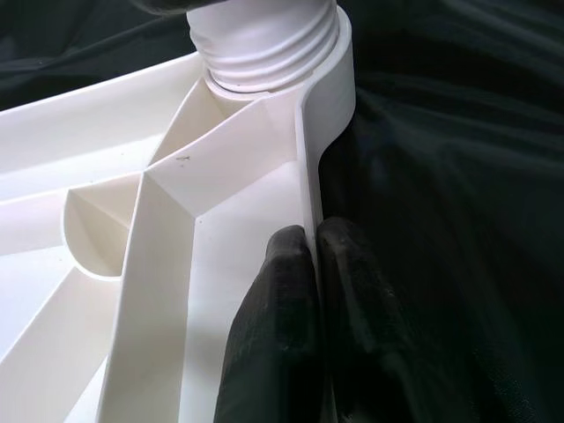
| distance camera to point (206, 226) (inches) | 5.8 |
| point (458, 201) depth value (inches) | 4.2 |
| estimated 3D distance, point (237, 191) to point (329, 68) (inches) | 2.3 |
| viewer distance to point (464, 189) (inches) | 4.3 |
